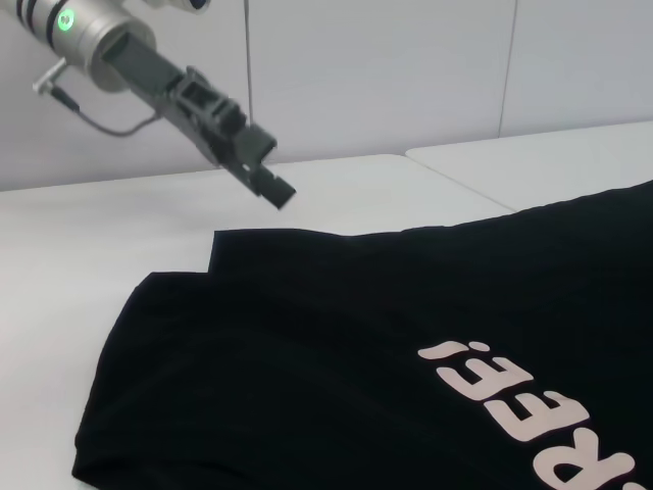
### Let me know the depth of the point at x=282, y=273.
49.8 centimeters

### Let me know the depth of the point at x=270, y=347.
40.4 centimeters

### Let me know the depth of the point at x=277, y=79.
78.0 centimeters

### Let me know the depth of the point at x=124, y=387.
36.7 centimeters

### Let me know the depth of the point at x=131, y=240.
57.6 centimeters

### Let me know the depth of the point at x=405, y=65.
84.4 centimeters

